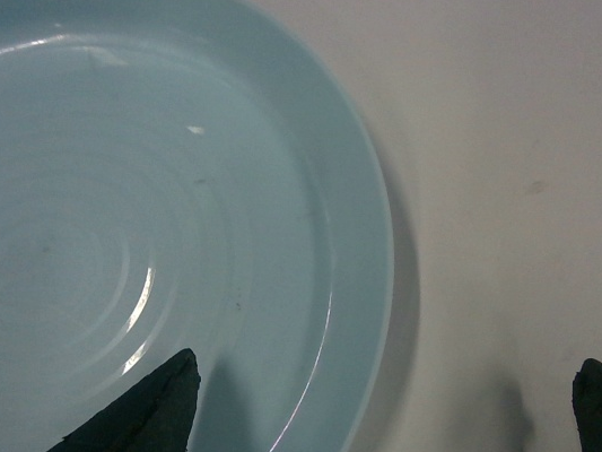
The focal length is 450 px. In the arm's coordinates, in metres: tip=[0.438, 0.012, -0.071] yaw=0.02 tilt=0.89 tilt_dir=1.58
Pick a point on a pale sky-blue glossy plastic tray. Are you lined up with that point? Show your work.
Pale sky-blue glossy plastic tray: pixel (146, 243)
Spot straight below the gripper: (381, 370)
Offset right in the image ~ -0.062 m
Offset up in the image ~ 0.033 m
Image right, in the arm's axes = (cos(yaw), sin(yaw)) = (cos(0.02), sin(0.02)) = (1.000, 0.020)
Image up, in the arm's axes = (-sin(yaw), cos(yaw)) = (-0.020, 1.000)
Move = offset right * image right + offset up * image up = -0.062 * (1.000, 0.020) + 0.033 * (-0.020, 1.000) = (-0.063, 0.032) m
New position = tip + move = (0.438, 0.012) + (-0.063, 0.032) = (0.375, 0.044) m
Length of the move = sqrt((-0.063)**2 + 0.032**2) = 0.071 m
Lined up (within 0.02 m)? 0.071 >= 0.02, so no
